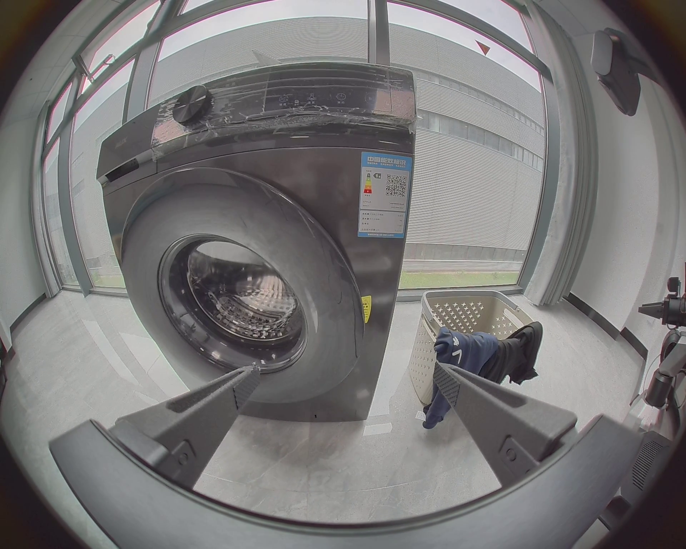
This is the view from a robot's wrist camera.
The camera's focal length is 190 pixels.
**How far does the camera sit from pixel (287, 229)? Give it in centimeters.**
Approximately 20.5 cm

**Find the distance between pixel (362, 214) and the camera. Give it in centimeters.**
Approximately 23.5 cm

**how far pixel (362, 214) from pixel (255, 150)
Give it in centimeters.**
Approximately 16.0 cm

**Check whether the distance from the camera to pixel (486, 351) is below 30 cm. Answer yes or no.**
No

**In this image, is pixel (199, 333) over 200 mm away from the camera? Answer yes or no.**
Yes

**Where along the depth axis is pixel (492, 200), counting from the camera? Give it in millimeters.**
Approximately 1002 mm

